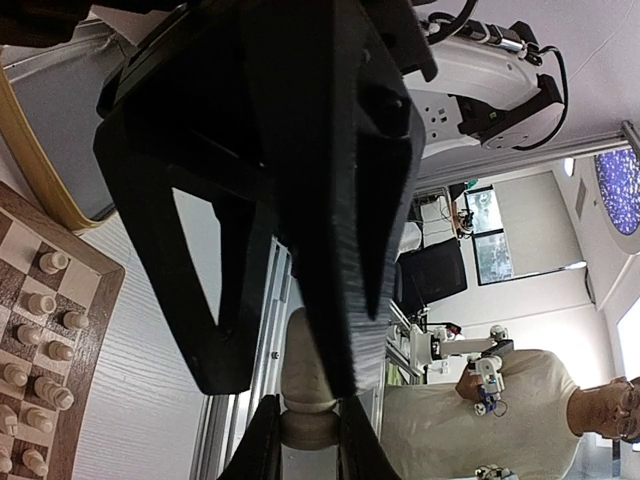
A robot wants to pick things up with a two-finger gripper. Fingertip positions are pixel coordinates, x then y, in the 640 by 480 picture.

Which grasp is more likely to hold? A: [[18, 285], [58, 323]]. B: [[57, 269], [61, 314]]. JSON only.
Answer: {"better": "A", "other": "slips"}

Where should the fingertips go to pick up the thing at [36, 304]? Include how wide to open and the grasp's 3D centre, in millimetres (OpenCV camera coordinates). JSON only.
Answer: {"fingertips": [[37, 281], [41, 328]], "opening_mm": 36, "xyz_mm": [-204, 53, 196]}

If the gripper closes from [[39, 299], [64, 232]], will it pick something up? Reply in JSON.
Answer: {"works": false, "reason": "blocked"}

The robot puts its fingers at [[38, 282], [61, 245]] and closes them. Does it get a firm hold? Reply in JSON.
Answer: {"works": true}

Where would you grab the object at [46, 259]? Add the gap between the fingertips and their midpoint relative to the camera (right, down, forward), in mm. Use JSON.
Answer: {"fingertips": [[42, 242], [57, 286]], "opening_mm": 37, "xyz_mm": [-203, 23, 212]}

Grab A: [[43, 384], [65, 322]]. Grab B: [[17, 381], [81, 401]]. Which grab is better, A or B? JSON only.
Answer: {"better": "B", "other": "finger_hits_object"}

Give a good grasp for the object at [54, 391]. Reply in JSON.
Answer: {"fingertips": [[41, 409], [61, 375]]}

